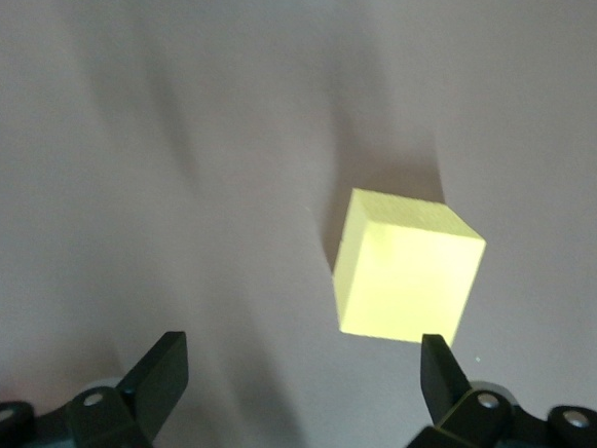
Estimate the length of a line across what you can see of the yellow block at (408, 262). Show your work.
Real size ~ 8.1 cm
Endpoints: (395, 338), (419, 200)
Apparent size = sqrt((419 - 395)**2 + (338 - 200)**2) = 140 px
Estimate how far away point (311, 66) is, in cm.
22.3
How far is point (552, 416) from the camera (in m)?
0.097
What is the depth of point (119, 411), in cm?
9.8
